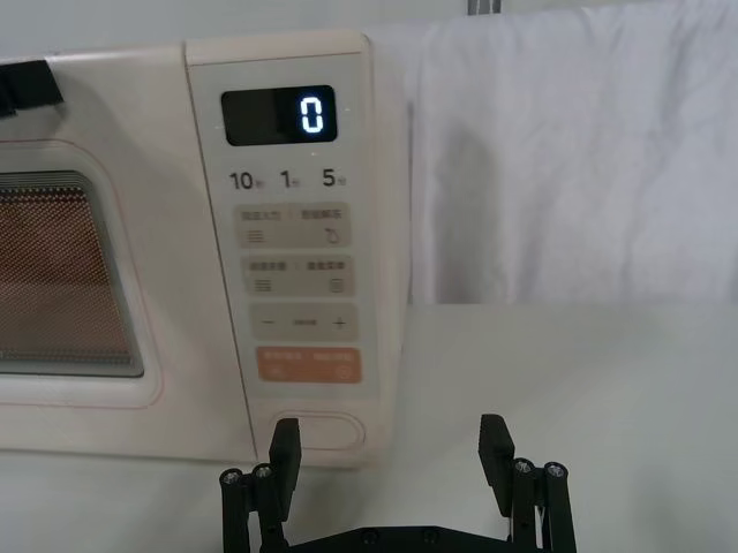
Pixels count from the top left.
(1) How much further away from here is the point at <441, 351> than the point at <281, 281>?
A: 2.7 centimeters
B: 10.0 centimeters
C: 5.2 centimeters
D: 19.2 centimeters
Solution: D
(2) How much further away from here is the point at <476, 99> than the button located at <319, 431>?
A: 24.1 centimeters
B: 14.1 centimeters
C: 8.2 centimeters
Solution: A
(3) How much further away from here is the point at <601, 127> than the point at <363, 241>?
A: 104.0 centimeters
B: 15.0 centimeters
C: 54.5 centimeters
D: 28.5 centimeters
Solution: D
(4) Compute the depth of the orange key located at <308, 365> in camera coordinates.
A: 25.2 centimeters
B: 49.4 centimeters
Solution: A
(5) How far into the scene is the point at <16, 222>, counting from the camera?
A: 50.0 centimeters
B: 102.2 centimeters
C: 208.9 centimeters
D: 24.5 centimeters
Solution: D
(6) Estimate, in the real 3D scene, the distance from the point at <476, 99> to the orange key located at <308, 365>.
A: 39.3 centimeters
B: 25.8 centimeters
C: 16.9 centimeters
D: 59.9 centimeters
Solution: A
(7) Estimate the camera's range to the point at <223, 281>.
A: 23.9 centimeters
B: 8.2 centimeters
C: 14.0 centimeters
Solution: A
